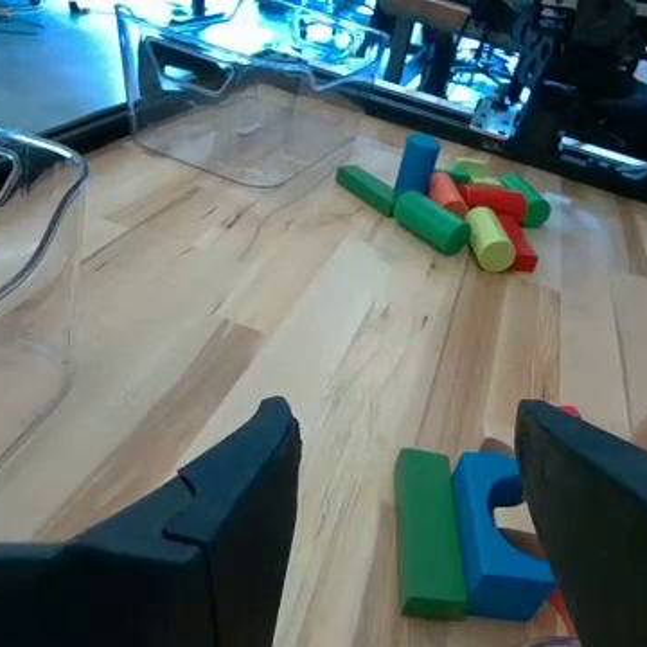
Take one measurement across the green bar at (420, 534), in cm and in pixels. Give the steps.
Actual span ≈ 2.5 cm
Endpoints: (398, 536), (458, 533)
Apparent span = √((458 - 398)² + (536 - 533)²) = 60 px
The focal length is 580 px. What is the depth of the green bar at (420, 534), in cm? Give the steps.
Depth = focal length · actual span / apparent span = 580 · 2.5 / 60 = 24.2 cm
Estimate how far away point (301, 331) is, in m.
0.357
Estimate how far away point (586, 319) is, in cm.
44.4
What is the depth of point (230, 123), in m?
0.489
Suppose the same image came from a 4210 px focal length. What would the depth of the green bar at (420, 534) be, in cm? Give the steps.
Depth = focal length · actual span / apparent span = 4210 · 2.5 / 60 = 175.4 cm
